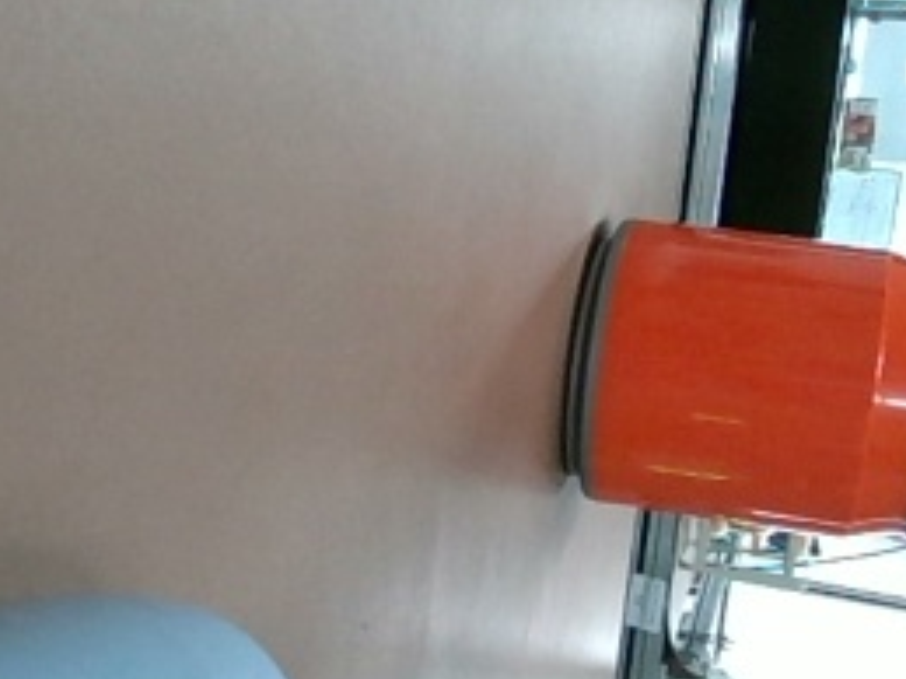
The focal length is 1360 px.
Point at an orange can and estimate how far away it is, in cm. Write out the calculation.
Location: (760, 379)
Edge pixels: (738, 521), (778, 240)
Span in the image = √((778 - 738)² + (521 - 240)²) = 284 px
Physical span ≈ 16.4 cm
Depth = focal length · physical span / span in the image = 1360 · 16.4 / 284 = 78.5 cm
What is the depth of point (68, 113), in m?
0.241
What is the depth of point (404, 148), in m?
0.434
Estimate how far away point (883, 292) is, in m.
0.731
